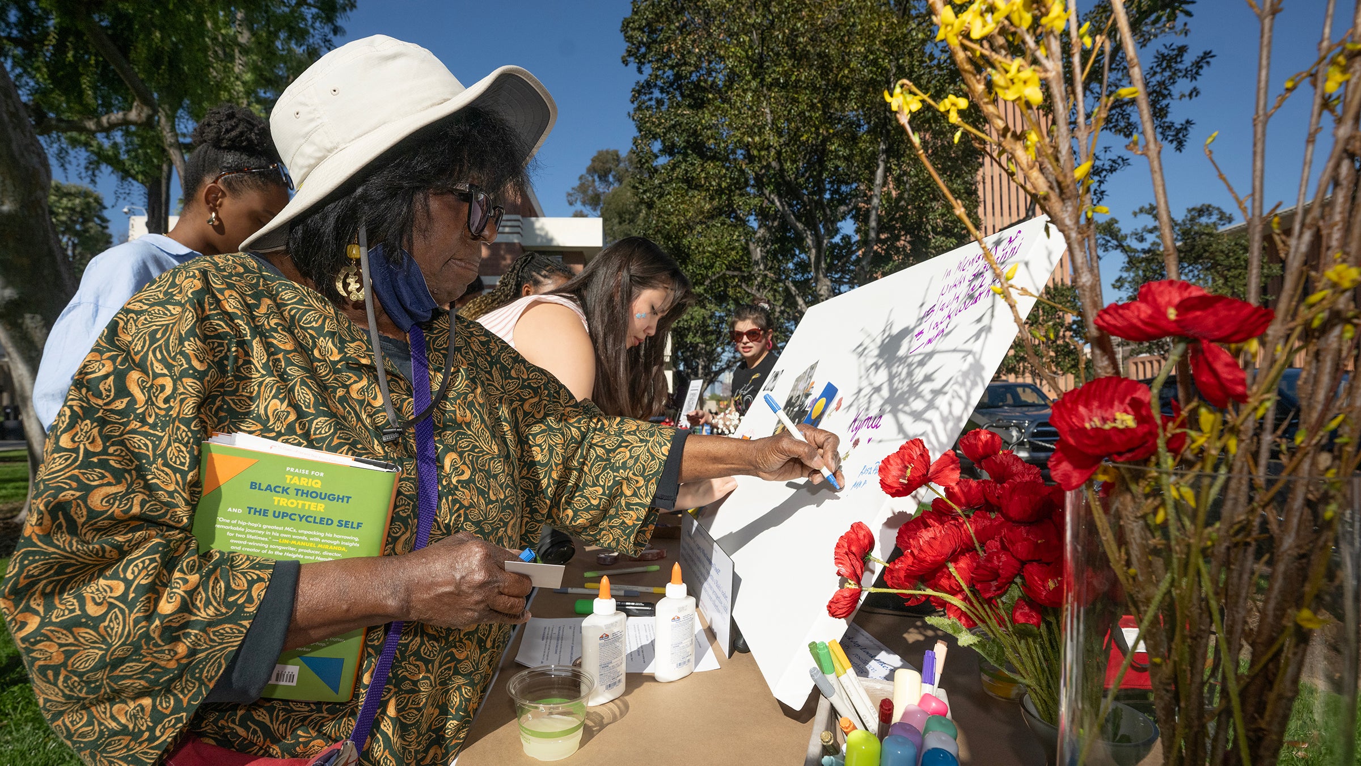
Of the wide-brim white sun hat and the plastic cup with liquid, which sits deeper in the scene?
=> Looks like the wide-brim white sun hat.
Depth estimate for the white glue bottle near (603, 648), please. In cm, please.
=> 82.0 cm.
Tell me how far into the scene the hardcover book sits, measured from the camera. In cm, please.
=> Somewhere near 71.0 cm.
